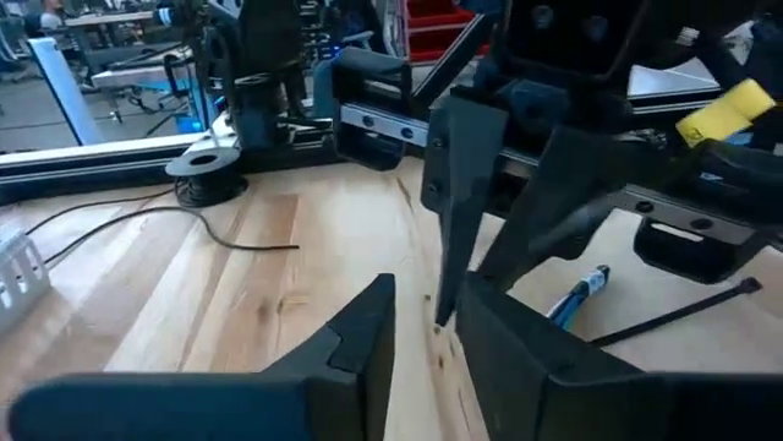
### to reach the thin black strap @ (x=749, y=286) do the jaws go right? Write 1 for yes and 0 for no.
1

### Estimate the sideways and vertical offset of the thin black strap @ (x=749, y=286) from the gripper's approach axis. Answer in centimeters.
right: 18.7, down: 5.2

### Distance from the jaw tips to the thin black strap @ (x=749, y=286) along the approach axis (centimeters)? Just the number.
9.7

